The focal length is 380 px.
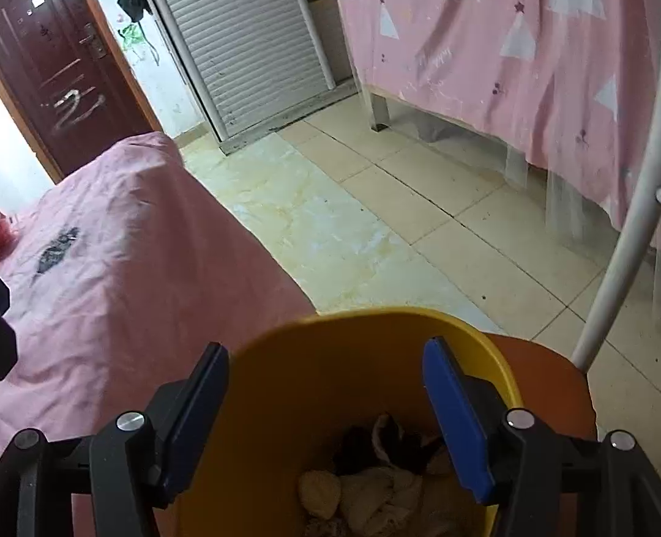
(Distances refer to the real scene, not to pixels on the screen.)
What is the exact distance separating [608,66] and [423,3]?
2.202ft

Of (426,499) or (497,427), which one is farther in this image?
(426,499)

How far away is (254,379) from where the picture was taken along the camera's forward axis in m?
0.281

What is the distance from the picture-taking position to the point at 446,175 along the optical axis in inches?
54.15

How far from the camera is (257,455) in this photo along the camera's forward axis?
0.302 meters

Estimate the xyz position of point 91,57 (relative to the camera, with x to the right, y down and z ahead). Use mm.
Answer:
(-1562, -1369, 1798)

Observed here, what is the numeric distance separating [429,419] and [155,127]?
2.569 metres

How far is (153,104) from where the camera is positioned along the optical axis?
218.7 centimetres

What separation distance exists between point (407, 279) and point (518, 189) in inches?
21.11

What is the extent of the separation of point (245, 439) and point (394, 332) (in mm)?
155

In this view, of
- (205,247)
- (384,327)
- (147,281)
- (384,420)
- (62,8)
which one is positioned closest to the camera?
(147,281)

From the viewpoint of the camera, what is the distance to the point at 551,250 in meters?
0.999

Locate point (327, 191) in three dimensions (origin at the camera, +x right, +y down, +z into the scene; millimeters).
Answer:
(-11, -315, 1513)

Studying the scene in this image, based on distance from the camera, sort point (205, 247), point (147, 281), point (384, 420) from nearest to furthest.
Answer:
1. point (147, 281)
2. point (205, 247)
3. point (384, 420)

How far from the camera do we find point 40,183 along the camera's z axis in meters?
2.043

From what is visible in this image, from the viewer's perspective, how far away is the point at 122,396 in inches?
5.91

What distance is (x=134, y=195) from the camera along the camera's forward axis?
0.246 metres

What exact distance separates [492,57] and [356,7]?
0.693m

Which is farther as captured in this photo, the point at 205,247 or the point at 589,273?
the point at 589,273

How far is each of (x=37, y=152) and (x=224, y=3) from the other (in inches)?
63.92

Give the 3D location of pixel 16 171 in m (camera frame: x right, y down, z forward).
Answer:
(-2.201, -0.656, 1.881)

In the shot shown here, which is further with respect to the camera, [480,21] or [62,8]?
[62,8]

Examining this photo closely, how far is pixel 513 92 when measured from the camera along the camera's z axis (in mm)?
900
